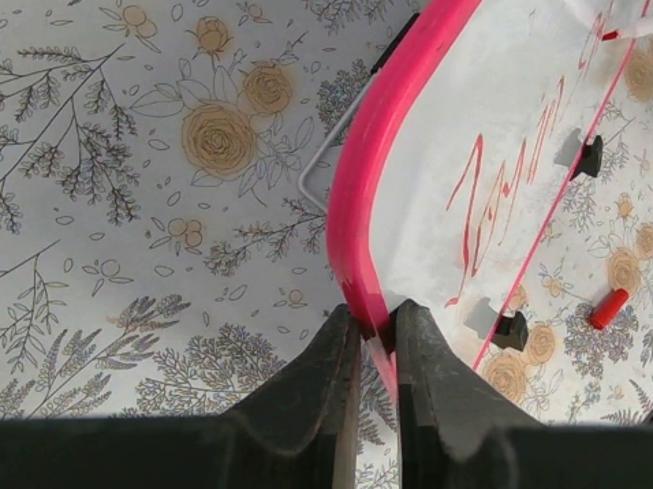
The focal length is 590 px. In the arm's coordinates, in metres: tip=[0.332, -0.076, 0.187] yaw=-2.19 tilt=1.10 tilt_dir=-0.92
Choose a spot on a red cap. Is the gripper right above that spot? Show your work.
Red cap: at (609, 308)
Where the gripper would land: (217, 323)
Offset right in the image ≈ 0.293 m
Offset up in the image ≈ 0.014 m
Image right, in the arm's axes = (cos(yaw), sin(yaw)) = (cos(-2.19), sin(-2.19)) = (-0.580, -0.814)
Image up, in the arm's axes = (-sin(yaw), cos(yaw)) = (0.814, -0.580)
Move = offset right × image right + offset up × image up = 0.293 × (-0.580, -0.814) + 0.014 × (0.814, -0.580) = (-0.159, -0.247) m
New position = tip + move = (0.332, -0.076) + (-0.159, -0.247) = (0.173, -0.323) m
Length of the move = √((-0.159)² + (-0.247)²) = 0.294 m
Lined up (within 0.02 m)? 0.294 ≥ 0.02, so no
